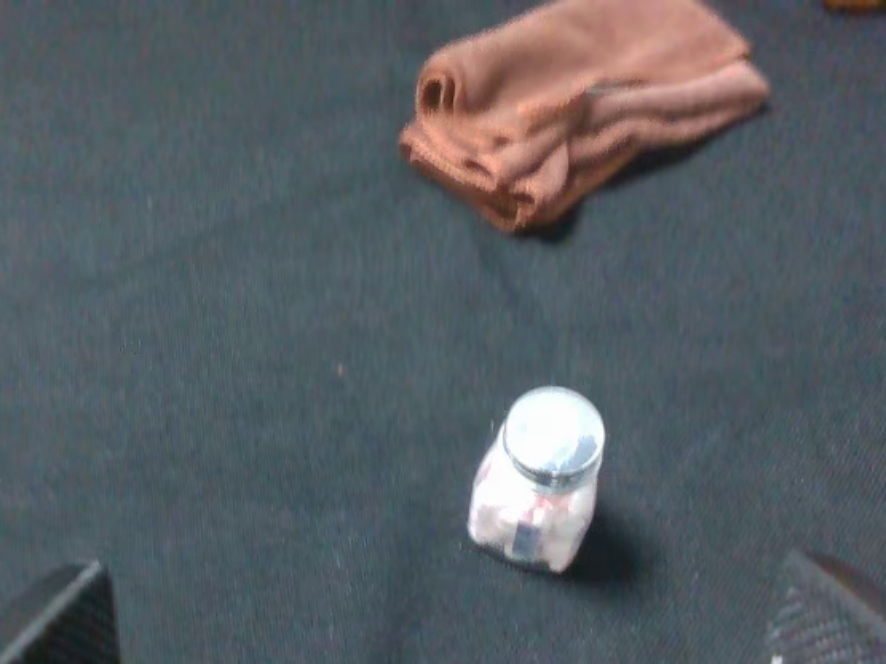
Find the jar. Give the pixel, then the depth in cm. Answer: (535, 479), 30.1 centimeters
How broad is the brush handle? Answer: no brush handle in view
